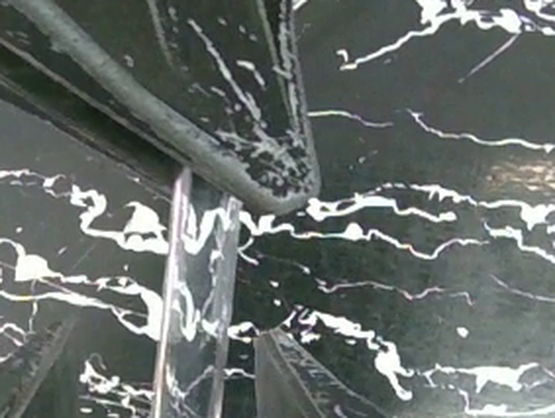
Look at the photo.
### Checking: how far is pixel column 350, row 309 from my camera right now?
Roughly 31.4 cm.

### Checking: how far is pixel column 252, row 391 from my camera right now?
It's about 31.1 cm away.

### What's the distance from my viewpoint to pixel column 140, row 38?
Close to 11.2 cm.

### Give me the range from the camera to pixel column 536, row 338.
Roughly 29.3 cm.

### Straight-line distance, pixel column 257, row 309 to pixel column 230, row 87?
About 20.8 cm apart.

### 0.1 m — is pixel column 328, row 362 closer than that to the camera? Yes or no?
no

